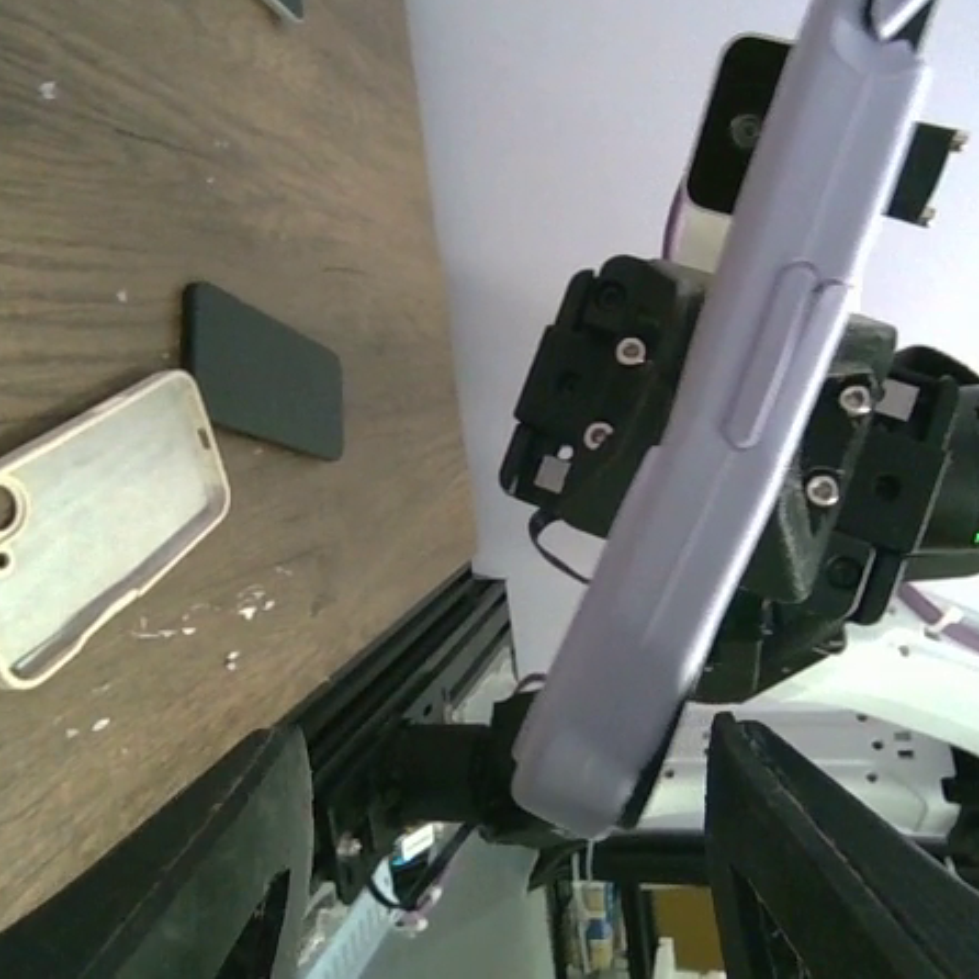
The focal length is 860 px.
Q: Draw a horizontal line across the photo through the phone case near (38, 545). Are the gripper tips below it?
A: yes
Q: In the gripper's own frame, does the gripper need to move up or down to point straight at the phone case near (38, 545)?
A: down
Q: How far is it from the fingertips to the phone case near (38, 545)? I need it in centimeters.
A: 27.8 cm
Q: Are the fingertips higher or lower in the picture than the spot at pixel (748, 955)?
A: higher
